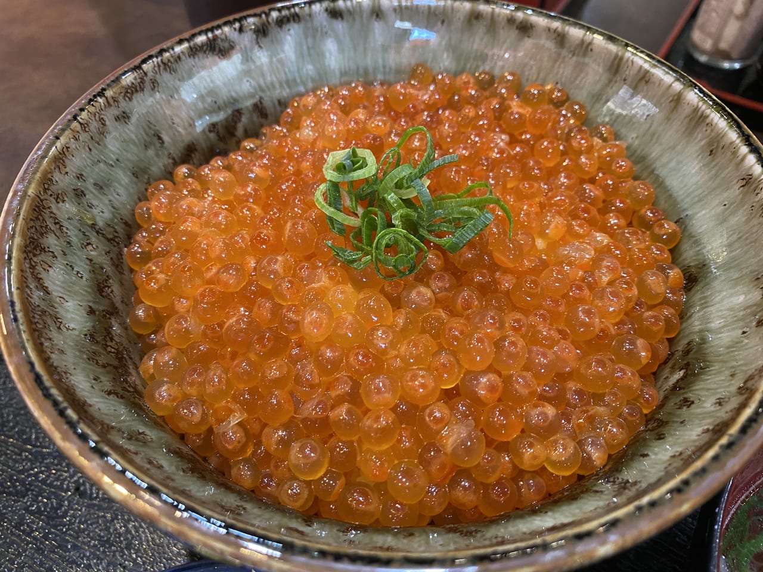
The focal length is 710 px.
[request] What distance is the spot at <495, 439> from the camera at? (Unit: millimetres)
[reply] 118mm
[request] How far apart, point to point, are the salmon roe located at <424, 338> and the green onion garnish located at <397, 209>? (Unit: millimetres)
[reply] 28mm
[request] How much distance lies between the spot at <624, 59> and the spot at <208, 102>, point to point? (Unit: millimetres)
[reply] 95mm
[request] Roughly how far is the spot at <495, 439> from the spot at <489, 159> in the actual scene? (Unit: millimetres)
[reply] 62mm
